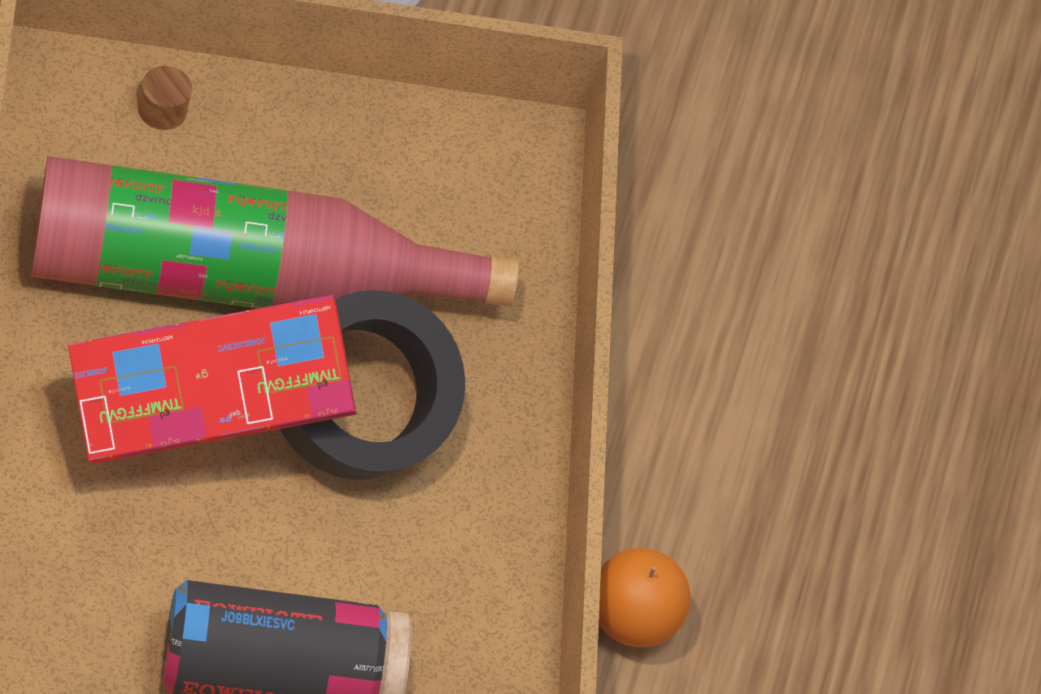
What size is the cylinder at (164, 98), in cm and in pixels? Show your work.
Actual size ≈ 4.1 cm
Edge pixels: (158, 129), (171, 67)
Size in the image = √((171 - 158)² + (129 - 67)²) = 63 px
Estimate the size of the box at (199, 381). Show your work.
Actual size ≈ 16.3 cm
Edge pixels: (78, 404), (344, 354)
Size in the image = √((344 - 78)² + (404 - 354)²) = 271 px
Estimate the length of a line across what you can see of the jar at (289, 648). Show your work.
Actual size ≈ 14.4 cm
Edge pixels: (166, 635), (409, 662)
Size in the image = √((409 - 166)² + (662 - 635)²) = 244 px
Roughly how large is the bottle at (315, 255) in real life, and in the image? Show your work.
Actual size ≈ 30.2 cm
Edge pixels: (38, 216), (515, 284)
Size in the image = √((515 - 38)² + (284 - 216)²) = 482 px
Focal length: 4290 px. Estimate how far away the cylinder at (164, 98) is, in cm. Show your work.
Distance from the camera = focal length × actual size / size in the image = 4290 × 4.1 / 63 = 279.2 cm
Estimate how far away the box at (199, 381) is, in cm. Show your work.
Distance from the camera = focal length × actual size / size in the image = 4290 × 16.3 / 271 = 258.0 cm
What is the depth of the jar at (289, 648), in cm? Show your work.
Distance from the camera = focal length × actual size / size in the image = 4290 × 14.4 / 244 = 253.2 cm
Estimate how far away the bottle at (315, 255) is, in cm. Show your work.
Distance from the camera = focal length × actual size / size in the image = 4290 × 30.2 / 482 = 268.8 cm
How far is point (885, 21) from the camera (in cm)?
292.8
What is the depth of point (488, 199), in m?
2.79
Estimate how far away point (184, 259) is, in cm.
264.8
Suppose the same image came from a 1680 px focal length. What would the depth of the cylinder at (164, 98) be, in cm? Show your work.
Distance from the camera = focal length × actual size / size in the image = 1680 × 4.1 / 63 = 109.3 cm
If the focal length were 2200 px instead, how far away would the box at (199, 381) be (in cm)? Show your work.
Distance from the camera = focal length × actual size / size in the image = 2200 × 16.3 / 271 = 132.3 cm
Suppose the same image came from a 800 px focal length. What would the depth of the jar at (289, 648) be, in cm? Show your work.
Distance from the camera = focal length × actual size / size in the image = 800 × 14.4 / 244 = 47.2 cm
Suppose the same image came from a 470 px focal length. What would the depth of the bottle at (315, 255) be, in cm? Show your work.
Distance from the camera = focal length × actual size / size in the image = 470 × 30.2 / 482 = 29.4 cm
